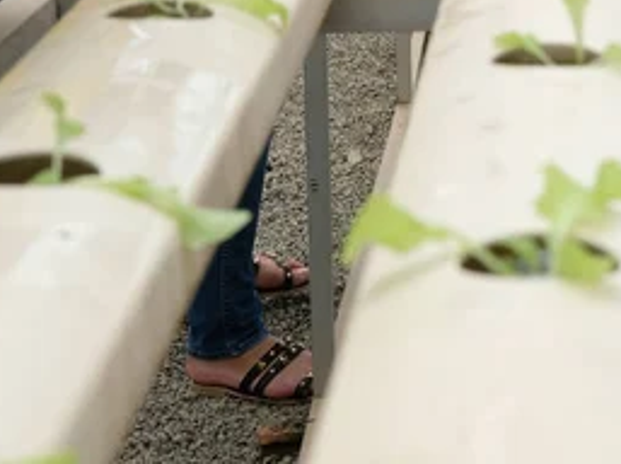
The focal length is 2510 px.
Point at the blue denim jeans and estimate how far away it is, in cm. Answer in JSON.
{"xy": [228, 264], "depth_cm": 372.4}
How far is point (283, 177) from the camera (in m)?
4.696
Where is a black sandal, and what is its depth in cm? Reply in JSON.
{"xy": [264, 378], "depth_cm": 383.9}
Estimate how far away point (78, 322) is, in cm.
202.5
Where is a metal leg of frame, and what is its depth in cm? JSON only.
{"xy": [320, 213], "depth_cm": 356.1}
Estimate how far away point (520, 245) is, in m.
2.100
